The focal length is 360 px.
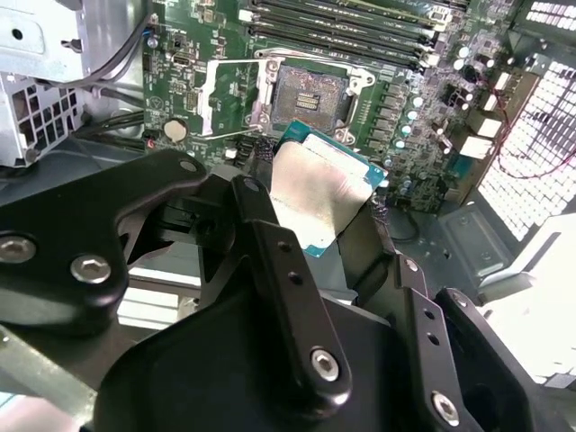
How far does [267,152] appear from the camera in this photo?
13.6cm

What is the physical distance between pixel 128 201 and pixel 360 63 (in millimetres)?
263

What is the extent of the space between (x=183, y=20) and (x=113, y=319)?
279 mm

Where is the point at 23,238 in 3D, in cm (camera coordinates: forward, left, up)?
(6.1, 4.5, -0.4)

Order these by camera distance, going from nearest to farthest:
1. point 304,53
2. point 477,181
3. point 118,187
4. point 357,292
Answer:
point 118,187 < point 357,292 < point 304,53 < point 477,181

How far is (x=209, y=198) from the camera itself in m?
0.105

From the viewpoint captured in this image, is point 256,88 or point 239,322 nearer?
point 239,322

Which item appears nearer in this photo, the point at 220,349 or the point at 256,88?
the point at 220,349

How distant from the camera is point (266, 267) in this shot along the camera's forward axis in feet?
0.255

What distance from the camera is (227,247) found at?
11.0 cm

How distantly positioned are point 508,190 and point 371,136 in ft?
0.398

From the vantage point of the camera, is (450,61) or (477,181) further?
(477,181)

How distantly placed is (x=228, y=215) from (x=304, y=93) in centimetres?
22.9

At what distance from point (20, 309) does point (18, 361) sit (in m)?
0.010

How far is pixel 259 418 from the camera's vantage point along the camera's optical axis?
5.6 cm

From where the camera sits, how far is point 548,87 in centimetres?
25.5

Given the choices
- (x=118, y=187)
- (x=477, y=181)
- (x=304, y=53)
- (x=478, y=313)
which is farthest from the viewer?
(x=477, y=181)

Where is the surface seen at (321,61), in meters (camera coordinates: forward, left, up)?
(0.292, -0.029, 0.125)

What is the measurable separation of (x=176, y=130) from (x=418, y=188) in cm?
24.2

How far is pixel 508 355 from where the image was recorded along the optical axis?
0.307ft

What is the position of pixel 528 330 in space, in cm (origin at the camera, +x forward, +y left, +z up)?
(26.3, -18.0, -8.7)

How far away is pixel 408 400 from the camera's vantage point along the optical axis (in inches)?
2.68

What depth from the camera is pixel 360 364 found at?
75mm
